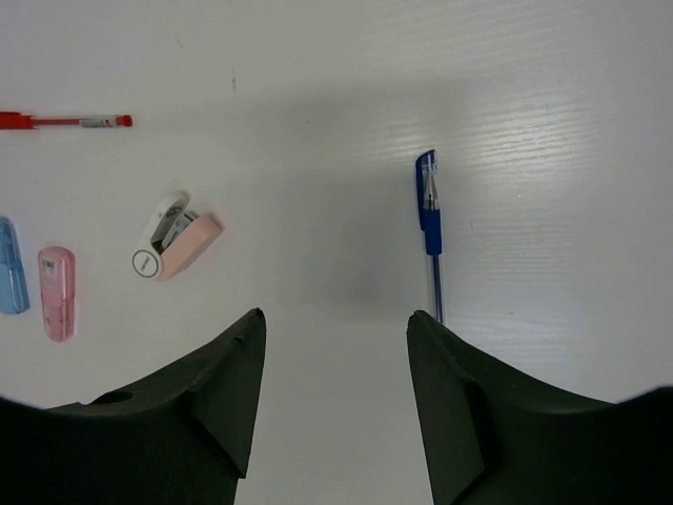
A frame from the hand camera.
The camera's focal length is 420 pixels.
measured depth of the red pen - 29.4 cm
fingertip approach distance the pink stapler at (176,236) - 12.3 cm
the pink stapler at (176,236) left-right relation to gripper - Left
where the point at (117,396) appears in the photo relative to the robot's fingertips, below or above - Below
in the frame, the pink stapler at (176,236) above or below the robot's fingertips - Above
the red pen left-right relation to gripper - Left
